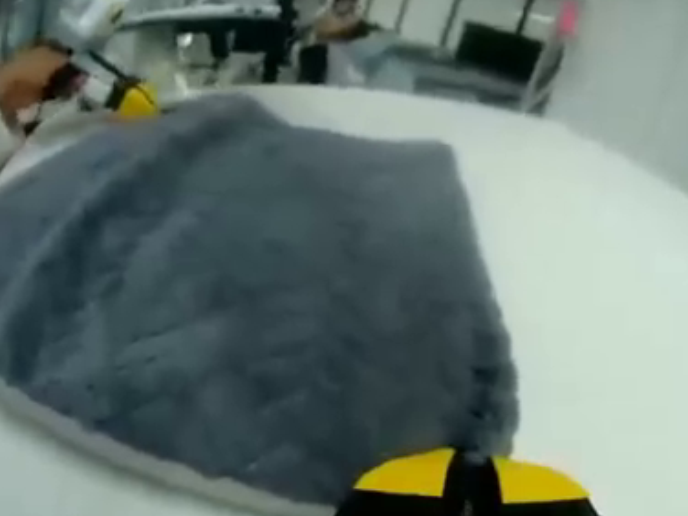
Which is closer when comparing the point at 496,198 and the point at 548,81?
the point at 496,198

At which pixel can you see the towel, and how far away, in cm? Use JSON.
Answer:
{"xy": [235, 280], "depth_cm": 15.6}

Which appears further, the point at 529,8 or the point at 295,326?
the point at 529,8

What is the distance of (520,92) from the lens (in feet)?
7.56

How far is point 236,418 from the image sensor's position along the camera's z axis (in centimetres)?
11.3

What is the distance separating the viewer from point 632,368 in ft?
0.51

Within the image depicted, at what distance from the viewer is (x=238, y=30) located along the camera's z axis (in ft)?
1.79

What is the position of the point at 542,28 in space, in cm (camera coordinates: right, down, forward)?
(163.5, -217.3, 276.5)

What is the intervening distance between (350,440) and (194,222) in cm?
12.2

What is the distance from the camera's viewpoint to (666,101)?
1.67m

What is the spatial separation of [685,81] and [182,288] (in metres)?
2.76

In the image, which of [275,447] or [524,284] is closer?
[275,447]

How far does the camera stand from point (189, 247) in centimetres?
16.5

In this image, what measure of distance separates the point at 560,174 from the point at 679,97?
7.495 feet

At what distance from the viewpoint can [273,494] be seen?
0.10 meters

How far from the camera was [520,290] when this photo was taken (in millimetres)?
203

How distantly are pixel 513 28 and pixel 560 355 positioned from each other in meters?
3.92

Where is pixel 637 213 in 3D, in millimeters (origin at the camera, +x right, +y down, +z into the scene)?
(363, -64, 384)
